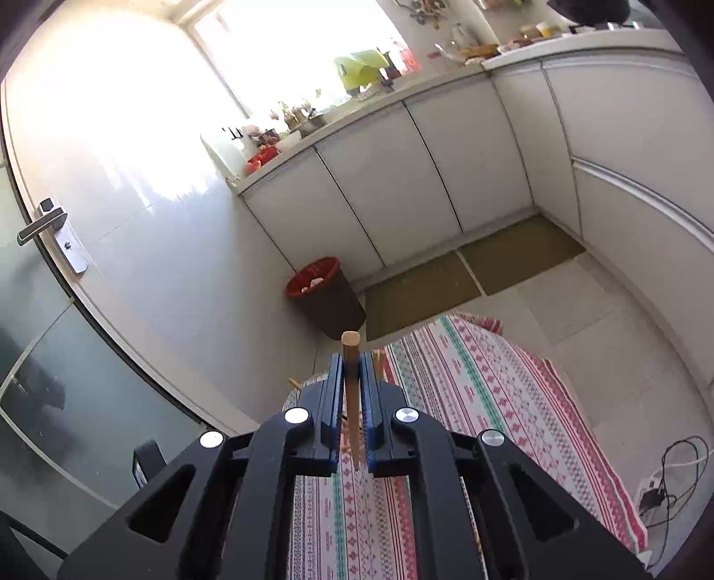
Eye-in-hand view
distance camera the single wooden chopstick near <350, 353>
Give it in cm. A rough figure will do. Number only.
12

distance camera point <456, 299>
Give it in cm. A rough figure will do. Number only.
103

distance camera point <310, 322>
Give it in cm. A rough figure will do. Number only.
129

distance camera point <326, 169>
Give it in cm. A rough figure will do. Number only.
105

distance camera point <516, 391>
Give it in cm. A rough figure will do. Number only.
40

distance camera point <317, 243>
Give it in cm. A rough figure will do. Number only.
125

